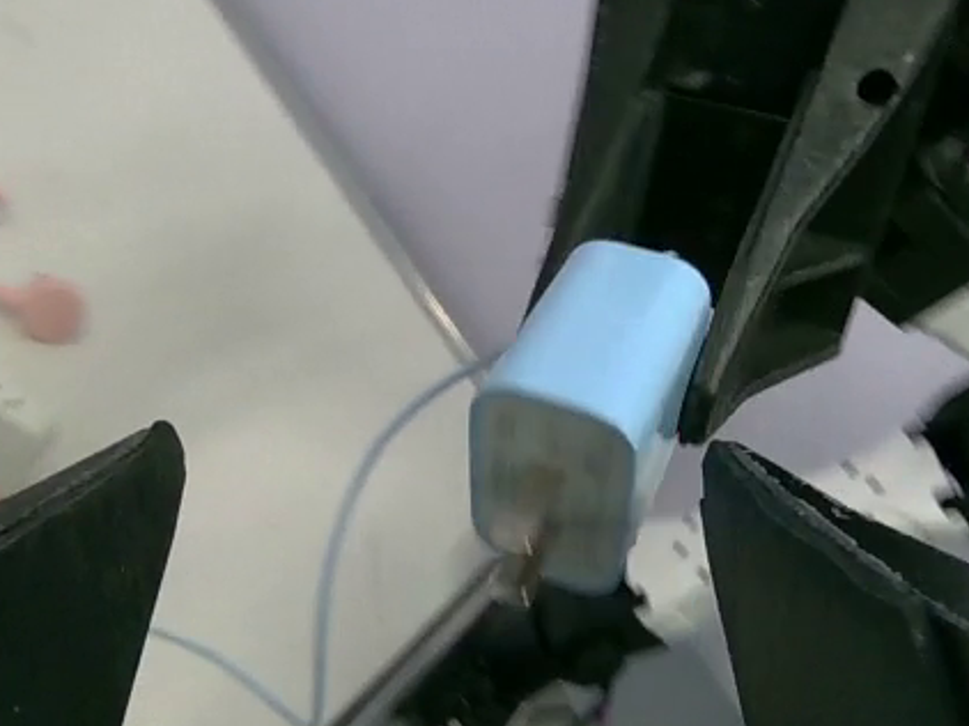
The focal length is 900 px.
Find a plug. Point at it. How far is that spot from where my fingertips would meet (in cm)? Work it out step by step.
Where the fingertips would meet: at (440, 455), depth ~ 14.9 cm
Plug: at (575, 412), depth ~ 15.3 cm
Forward = object depth - fingertip depth = 15.3 - 14.9 = 0.4 cm
Right of the fingertips ~ 2.3 cm
Down from the fingertips ~ -0.7 cm
Straight-line distance = sqrt(forward**2 + right**2 + down**2) = sqrt(0.4**2 + 2.3**2 + (-0.7)**2) = 2.4 cm
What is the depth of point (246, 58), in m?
0.87
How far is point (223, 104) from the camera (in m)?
0.80
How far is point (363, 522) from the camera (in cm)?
65.1
